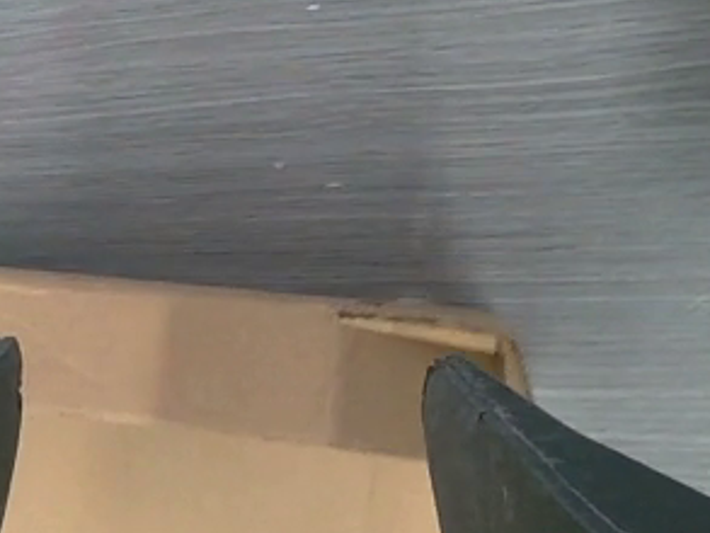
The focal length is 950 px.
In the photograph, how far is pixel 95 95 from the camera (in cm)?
35.7

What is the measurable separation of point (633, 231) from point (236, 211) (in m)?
0.136

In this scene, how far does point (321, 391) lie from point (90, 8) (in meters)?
0.223

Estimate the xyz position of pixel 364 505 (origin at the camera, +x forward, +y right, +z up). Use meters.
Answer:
(0.339, 0.003, -0.084)

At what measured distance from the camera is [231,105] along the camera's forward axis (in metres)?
0.346

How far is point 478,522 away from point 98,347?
0.113m

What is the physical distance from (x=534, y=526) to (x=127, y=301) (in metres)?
0.128

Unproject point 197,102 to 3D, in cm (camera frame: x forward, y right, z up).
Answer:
(34.9, -5.9, 6.1)

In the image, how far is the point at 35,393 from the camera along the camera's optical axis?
206mm

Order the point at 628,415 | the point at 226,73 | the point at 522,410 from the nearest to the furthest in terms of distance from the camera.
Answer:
the point at 522,410 < the point at 628,415 < the point at 226,73

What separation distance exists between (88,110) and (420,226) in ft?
0.446

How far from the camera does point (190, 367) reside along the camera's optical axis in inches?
7.96

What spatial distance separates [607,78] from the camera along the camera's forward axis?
12.62 inches

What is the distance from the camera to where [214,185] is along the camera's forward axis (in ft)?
1.142

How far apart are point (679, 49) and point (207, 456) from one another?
21.3 centimetres

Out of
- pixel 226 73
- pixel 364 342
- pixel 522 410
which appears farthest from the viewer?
pixel 226 73

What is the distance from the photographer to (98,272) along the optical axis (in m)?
0.358

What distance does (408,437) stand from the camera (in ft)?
0.659

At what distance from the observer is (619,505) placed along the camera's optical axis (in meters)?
0.089

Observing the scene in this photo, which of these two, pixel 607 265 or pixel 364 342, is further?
pixel 607 265

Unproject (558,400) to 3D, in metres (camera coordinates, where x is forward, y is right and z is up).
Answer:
(0.326, 0.066, -0.045)

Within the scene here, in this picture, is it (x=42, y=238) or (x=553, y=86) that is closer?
(x=553, y=86)

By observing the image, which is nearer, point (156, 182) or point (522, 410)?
point (522, 410)
